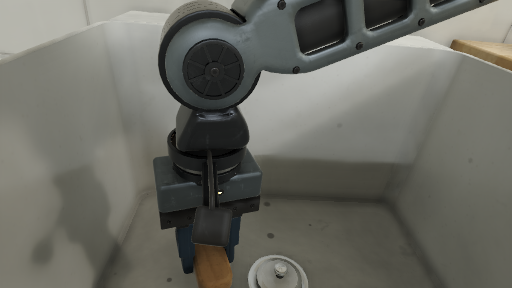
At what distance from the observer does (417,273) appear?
1.549ft

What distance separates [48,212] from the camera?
30.2 centimetres

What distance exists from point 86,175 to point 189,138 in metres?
0.232

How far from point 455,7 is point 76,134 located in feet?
1.302

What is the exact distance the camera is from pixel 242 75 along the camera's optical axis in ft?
0.649

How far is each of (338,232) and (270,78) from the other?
0.983 feet

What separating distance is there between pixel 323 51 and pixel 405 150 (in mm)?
428

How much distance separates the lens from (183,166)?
23.9 centimetres

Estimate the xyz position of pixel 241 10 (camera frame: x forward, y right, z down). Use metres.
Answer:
(0.201, -0.010, -0.091)

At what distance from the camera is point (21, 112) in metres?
0.265

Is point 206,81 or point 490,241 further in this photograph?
point 490,241

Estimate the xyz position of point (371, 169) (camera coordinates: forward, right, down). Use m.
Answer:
(0.581, 0.228, 0.050)

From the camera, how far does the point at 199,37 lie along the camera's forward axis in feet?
0.600

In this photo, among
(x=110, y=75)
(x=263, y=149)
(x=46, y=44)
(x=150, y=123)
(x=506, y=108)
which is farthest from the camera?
(x=263, y=149)

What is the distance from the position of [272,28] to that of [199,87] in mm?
62

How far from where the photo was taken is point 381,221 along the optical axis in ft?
1.859

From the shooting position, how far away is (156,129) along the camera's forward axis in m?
0.521

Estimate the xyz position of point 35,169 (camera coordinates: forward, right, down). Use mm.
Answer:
(283, -212, 25)

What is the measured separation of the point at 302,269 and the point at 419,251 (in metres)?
0.215

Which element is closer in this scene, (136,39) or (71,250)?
(71,250)

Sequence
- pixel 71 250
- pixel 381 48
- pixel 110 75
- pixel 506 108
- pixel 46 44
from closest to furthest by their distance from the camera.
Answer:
pixel 46 44, pixel 71 250, pixel 506 108, pixel 110 75, pixel 381 48

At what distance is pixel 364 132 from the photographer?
0.542 metres

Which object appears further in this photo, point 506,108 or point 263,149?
point 263,149
